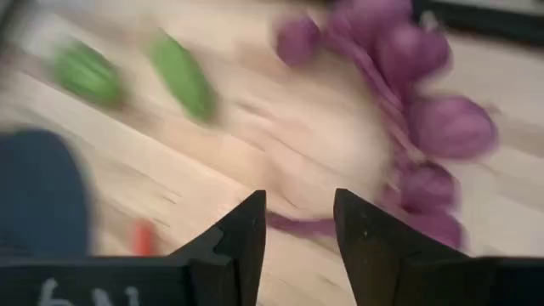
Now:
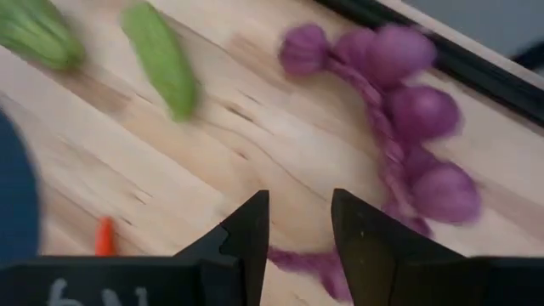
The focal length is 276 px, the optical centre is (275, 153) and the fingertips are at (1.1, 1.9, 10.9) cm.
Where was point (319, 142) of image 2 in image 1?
[326, 121]
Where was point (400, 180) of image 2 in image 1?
[404, 129]
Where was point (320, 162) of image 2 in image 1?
[329, 140]
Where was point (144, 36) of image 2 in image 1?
[166, 62]
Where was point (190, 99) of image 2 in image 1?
[206, 104]
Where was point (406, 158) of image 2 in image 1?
[407, 107]
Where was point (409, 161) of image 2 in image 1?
[409, 108]
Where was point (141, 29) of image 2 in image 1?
[163, 56]
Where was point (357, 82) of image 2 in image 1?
[348, 53]
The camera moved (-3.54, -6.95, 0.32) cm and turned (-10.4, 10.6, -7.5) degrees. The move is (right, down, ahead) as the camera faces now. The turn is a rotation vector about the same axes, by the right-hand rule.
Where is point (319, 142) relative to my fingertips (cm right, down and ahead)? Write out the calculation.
In image 1: (326, 121)
Lens distortion: small
With the camera's turn undone = (326, 121) rotated by (10.4, -10.6, 7.5) degrees = (282, 73)
Disparity in y = 73 - 142 = -69 px
Pixels from centre = 73 - 153 = -80 px
Depth = (focal length · move down - pixels from centre · move ahead) / disparity = (276 · (-6.95) - (-80) · 0.32) / (-69) = (-1918.2 - (-25.6)) / (-69) = -1892.6 / (-69) = 27.4 cm
Right of the camera = (x - centre x) · depth / focal length = (319 - 275) · 27.4 / 276 = 4.4 cm
Down from the camera = (y - centre y) · depth / focal length = (142 - 153) · 27.4 / 276 = -1.1 cm
Offset = (right, down, depth) - fingertips = (4.4, -1.1, 27.4) - (1.1, 1.9, 10.9) = (3.3, -3.0, 16.5) cm
Between the fingers? no
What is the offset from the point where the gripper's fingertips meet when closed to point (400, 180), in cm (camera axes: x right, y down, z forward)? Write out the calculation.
In image 1: (404, 129)
Lens distortion: small
With the camera's turn undone = (404, 129) rotated by (10.4, -10.6, 7.5) degrees = (354, 94)
Disparity in y = 94 - 180 = -86 px
Pixels from centre = 94 - 153 = -59 px
Depth = (focal length · move down - pixels from centre · move ahead) / disparity = (276 · (-6.95) - (-59) · 0.32) / (-86) = (-1918.2 - (-18.88)) / (-86) = -1899.32 / (-86) = 22.1 cm
Right of the camera = (x - centre x) · depth / focal length = (400 - 275) · 22.1 / 276 = 10.0 cm
Down from the camera = (y - centre y) · depth / focal length = (180 - 153) · 22.1 / 276 = 2.2 cm
Offset = (right, down, depth) - fingertips = (10.0, 2.2, 22.1) - (1.1, 1.9, 10.9) = (8.9, 0.3, 11.2) cm
Between the fingers? no
